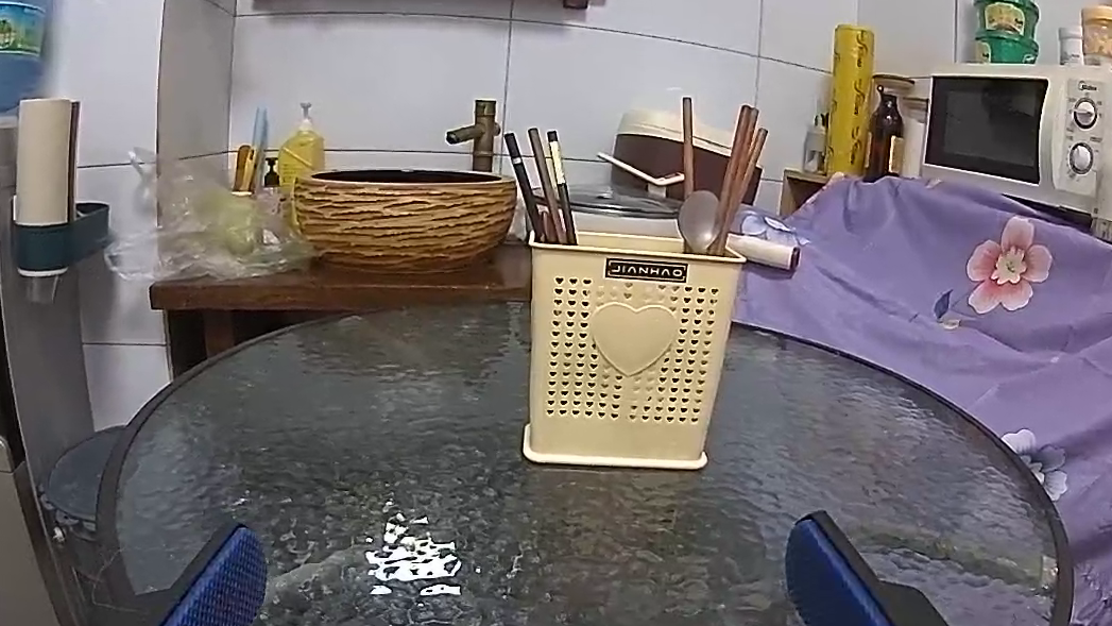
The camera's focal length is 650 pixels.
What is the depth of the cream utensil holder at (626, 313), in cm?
44.0
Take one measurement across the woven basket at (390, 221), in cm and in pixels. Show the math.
Physical span ≈ 35.0 cm
Opposite edges: (295, 220), (511, 220)
Apparent span = 511 - 295 = 216 px
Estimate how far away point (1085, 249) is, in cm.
65.2
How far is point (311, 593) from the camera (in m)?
0.30
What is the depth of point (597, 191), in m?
1.12
